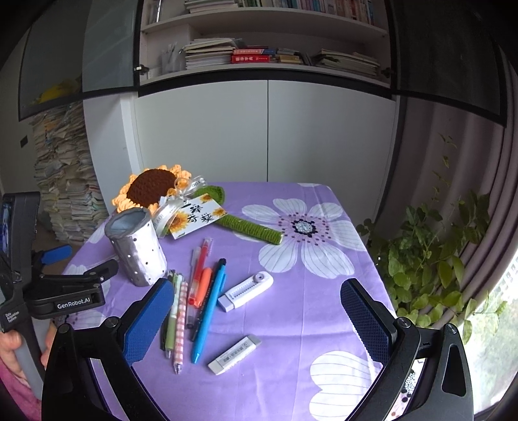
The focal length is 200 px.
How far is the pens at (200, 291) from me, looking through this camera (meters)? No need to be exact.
That's 0.24 meters.

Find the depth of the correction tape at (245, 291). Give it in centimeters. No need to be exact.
Its depth is about 24 centimeters.

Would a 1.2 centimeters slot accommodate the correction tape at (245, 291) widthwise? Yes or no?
No.

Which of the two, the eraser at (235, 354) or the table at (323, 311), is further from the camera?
The table is more distant.

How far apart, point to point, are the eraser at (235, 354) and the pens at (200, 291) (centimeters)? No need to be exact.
Close to 10 centimeters.

